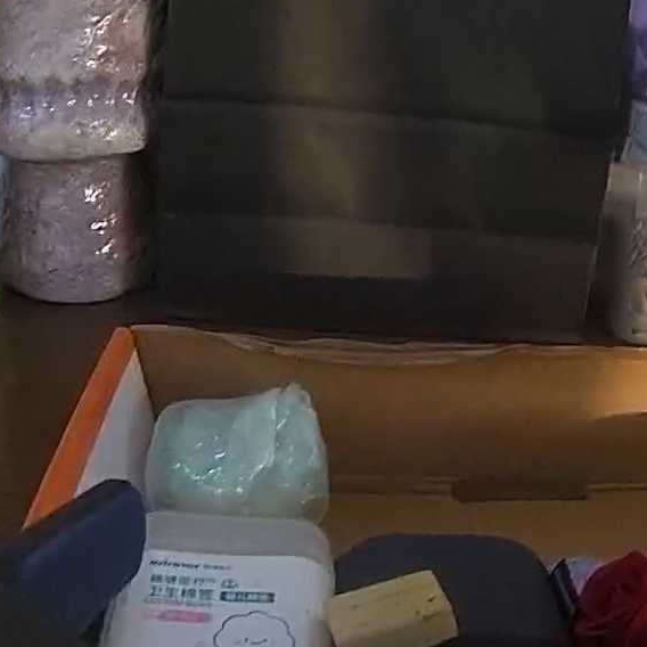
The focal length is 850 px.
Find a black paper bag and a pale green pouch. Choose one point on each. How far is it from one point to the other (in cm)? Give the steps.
Black paper bag: pixel (401, 42), depth ≈ 44.9 cm
Pale green pouch: pixel (242, 452), depth ≈ 27.2 cm
Difference in the image plane ≈ 19.1 cm
Depth difference = 44.9 - 27.2 = 17.7 cm
Total distance = sqrt(difference in the image plane^2 + depth difference^2) = sqrt(19.1^2 + 17.7^2) = 26.0 cm
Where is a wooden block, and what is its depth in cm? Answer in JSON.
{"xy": [395, 612], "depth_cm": 21.2}
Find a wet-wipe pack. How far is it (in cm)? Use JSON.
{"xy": [224, 617], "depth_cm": 21.0}
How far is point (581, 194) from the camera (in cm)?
47.1
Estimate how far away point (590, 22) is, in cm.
43.8
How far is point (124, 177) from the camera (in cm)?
47.9
